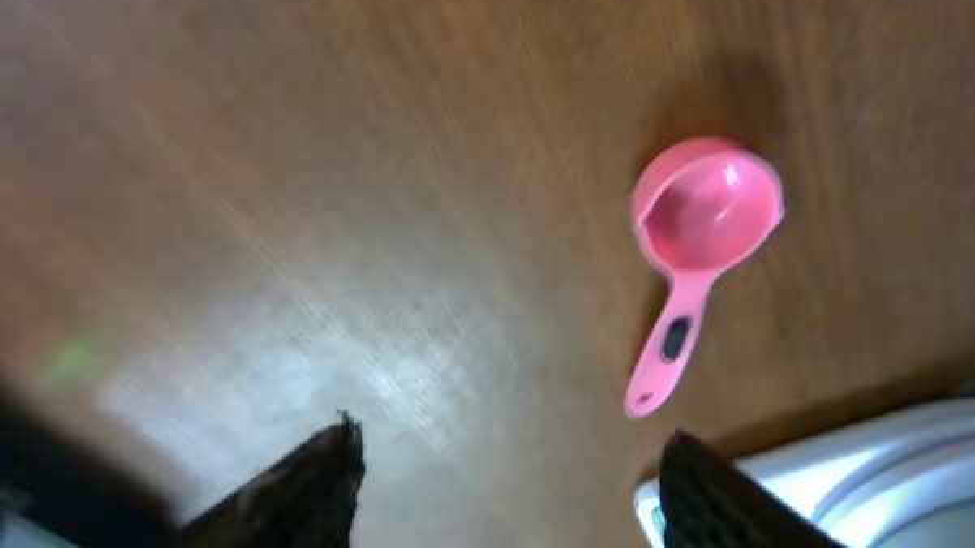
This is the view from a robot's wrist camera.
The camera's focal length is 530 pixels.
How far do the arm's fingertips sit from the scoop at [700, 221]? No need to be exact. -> 0.13 m from the fingertips.
